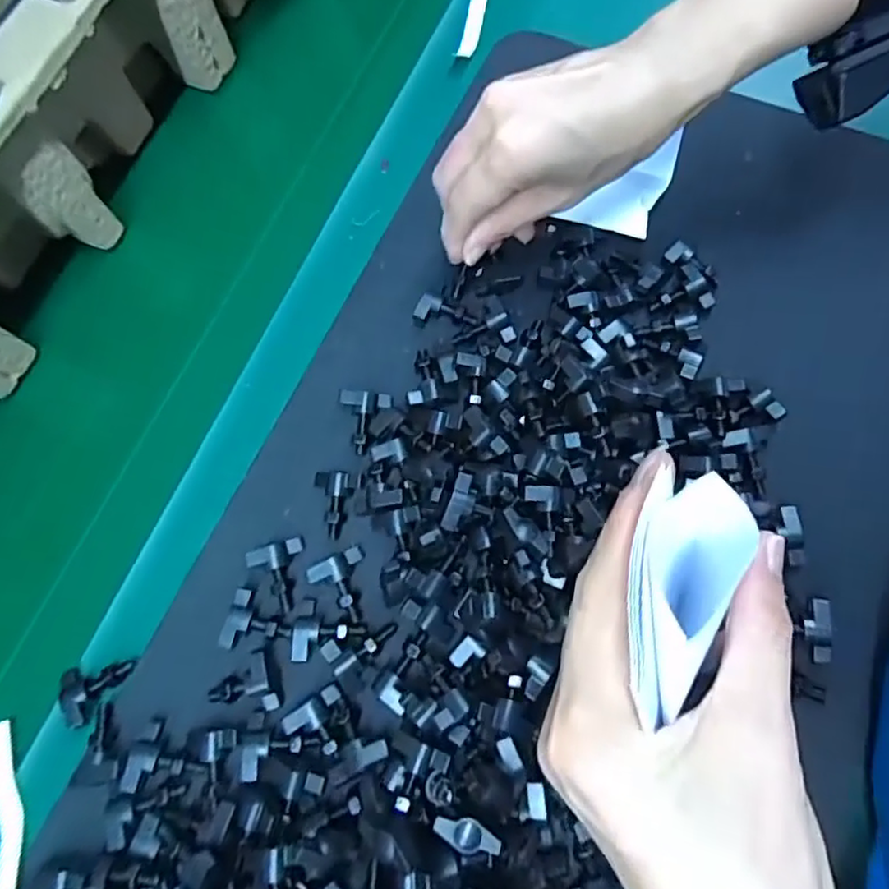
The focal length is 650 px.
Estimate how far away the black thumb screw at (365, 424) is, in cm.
32.4
